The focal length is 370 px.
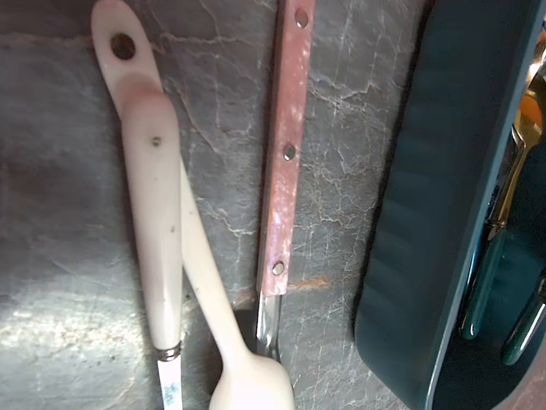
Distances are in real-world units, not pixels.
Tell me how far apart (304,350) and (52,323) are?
11.6cm

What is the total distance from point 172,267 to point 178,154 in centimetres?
3.5

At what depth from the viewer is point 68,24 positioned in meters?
0.12

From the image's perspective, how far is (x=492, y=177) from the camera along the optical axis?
134 mm

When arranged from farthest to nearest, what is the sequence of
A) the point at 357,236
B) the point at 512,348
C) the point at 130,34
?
1. the point at 512,348
2. the point at 357,236
3. the point at 130,34

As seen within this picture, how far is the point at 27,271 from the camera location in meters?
0.12

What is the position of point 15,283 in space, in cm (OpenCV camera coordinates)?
(-7.5, 2.2, 12.4)

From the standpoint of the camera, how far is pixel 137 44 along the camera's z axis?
11.9 centimetres

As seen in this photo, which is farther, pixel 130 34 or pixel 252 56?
pixel 252 56

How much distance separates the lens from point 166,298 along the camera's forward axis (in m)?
0.13

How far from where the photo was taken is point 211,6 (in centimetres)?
13.4

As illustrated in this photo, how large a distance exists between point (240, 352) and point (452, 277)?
92 millimetres

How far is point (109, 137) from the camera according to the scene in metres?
0.13

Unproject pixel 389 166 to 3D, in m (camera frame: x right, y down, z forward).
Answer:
(0.066, -0.020, 0.199)

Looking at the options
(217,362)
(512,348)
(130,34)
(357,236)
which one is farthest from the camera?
(512,348)

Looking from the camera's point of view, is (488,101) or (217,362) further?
(217,362)

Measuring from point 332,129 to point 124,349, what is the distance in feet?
0.39

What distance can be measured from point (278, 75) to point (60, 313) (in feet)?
0.35

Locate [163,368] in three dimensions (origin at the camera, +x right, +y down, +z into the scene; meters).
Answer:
(-0.039, 0.057, 0.142)

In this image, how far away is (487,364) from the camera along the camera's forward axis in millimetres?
244

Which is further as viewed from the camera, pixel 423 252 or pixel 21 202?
pixel 423 252

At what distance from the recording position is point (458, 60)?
157mm

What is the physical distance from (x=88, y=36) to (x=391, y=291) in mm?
153
